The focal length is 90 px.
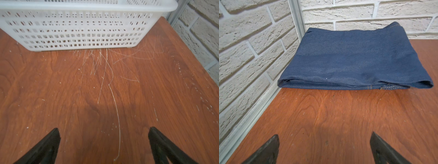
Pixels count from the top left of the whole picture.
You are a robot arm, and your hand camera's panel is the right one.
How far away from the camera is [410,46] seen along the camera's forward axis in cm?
23.9

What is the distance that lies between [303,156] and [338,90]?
0.452 ft

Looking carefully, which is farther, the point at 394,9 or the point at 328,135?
the point at 394,9

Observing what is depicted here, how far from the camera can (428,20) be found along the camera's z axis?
12.58 inches

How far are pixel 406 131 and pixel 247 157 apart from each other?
26.5 cm

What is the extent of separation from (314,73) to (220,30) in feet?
0.673

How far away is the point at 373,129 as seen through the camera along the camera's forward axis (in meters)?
0.156

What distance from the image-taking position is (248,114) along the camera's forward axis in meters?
0.245

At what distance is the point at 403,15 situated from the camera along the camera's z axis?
0.326m

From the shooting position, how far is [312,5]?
0.372 meters

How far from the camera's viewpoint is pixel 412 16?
12.70 inches

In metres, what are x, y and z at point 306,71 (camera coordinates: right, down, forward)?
(-0.060, -0.027, 0.250)

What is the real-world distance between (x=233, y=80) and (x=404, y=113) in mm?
368

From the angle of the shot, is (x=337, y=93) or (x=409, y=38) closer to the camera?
(x=337, y=93)

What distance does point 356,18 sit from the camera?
0.362 m

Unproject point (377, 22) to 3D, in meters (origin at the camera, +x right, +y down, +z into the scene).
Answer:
(0.179, -0.206, 0.353)

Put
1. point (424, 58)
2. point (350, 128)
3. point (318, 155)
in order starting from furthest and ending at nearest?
point (424, 58) → point (350, 128) → point (318, 155)
